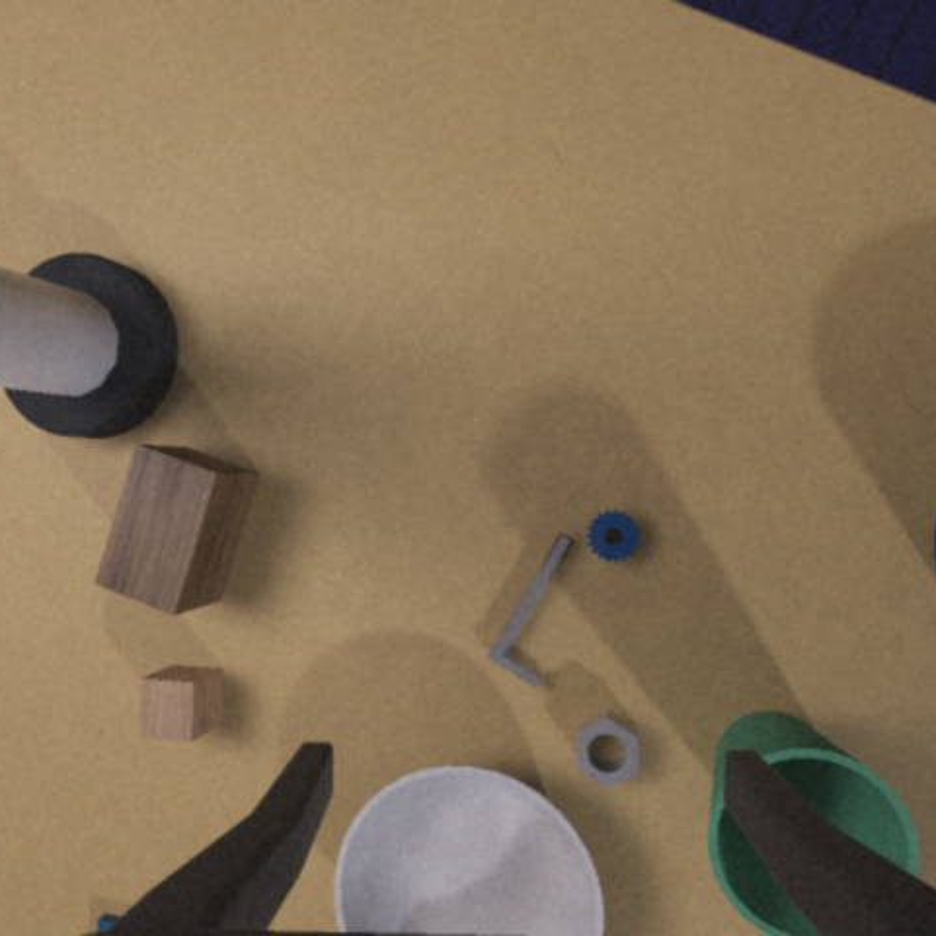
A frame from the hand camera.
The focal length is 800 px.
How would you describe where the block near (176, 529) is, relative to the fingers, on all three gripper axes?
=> Travel 14.1 centimetres to the left, 1.5 centimetres up and 21.1 centimetres forward.
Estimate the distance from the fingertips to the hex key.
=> My estimate: 21.5 centimetres.
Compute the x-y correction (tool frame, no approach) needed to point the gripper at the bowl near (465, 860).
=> The move is 1.4 centimetres to the left and 13.6 centimetres down.
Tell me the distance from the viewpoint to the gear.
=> It's roughly 34.3 centimetres from the lens.
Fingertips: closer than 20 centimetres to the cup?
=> Nope.
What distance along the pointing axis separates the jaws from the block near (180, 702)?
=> Approximately 22.1 centimetres.
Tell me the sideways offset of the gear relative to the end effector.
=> My estimate is 5.0 centimetres to the right.
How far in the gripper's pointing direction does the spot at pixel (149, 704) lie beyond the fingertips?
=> 22.4 centimetres in the pointing direction.
